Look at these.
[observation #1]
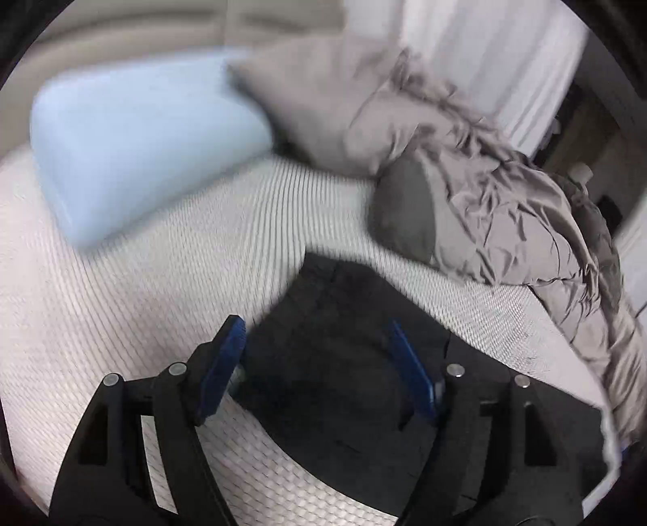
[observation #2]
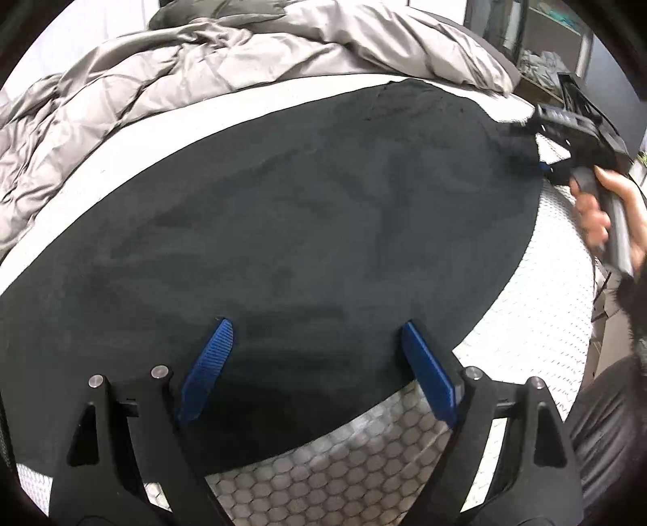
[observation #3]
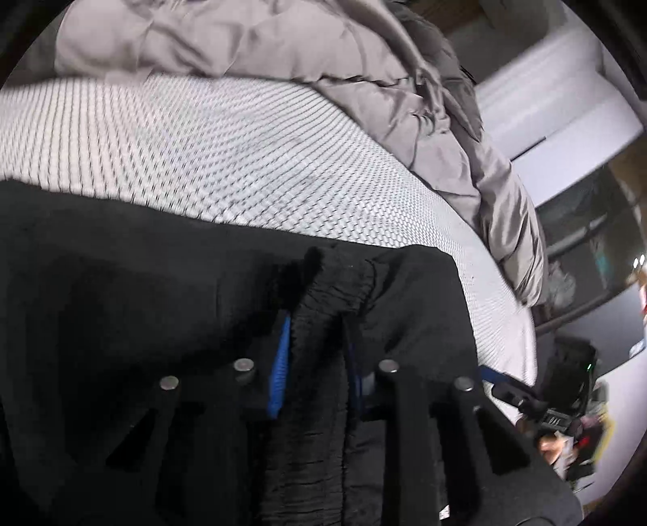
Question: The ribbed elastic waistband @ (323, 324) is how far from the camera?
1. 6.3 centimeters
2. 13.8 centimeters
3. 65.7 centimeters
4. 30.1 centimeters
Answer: 2. 13.8 centimeters

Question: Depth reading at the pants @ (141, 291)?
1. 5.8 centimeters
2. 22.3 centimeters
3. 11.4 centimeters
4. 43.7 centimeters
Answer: 3. 11.4 centimeters

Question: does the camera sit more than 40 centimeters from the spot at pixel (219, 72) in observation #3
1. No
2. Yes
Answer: 1. No

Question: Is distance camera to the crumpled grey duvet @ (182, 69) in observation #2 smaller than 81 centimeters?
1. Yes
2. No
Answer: 1. Yes

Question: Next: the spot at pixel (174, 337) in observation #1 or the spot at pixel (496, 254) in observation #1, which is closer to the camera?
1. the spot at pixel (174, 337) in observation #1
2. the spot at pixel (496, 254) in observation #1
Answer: 1. the spot at pixel (174, 337) in observation #1

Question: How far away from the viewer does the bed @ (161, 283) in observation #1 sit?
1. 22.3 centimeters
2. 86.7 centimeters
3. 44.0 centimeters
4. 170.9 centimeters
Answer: 1. 22.3 centimeters

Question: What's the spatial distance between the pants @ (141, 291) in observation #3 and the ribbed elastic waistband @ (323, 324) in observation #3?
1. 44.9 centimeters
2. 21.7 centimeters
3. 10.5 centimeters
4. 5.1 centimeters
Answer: 3. 10.5 centimeters

